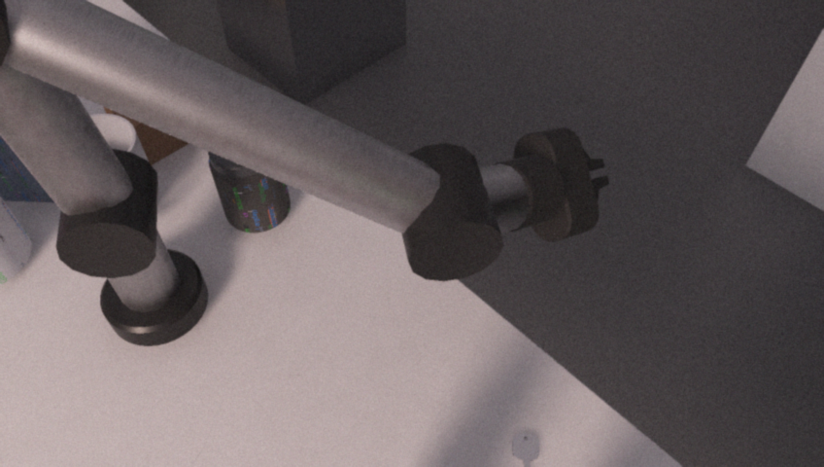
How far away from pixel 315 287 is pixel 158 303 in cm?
15.9

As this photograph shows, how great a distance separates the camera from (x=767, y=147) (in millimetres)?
1735

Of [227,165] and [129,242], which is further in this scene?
[227,165]

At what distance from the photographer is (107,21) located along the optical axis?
1.447 feet

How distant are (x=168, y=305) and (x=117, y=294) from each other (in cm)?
5.6

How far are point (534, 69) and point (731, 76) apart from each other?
1.891 ft

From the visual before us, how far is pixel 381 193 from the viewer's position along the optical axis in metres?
0.518

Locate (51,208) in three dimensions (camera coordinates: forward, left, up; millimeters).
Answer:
(807, 421, 29)

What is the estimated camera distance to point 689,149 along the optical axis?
6.075 ft

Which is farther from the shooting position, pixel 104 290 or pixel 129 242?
pixel 104 290

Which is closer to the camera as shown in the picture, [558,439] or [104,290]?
[558,439]

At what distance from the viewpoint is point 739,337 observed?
150.8 centimetres

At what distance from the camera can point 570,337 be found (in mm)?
1506

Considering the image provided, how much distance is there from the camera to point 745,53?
209.9 centimetres

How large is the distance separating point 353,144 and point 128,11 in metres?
0.708

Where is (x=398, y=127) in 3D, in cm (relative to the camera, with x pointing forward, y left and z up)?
(189.5, 3.6, 28.9)

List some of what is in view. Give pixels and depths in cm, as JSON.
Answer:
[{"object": "key", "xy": [526, 448], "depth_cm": 63.5}]

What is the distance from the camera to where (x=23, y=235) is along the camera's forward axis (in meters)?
0.751
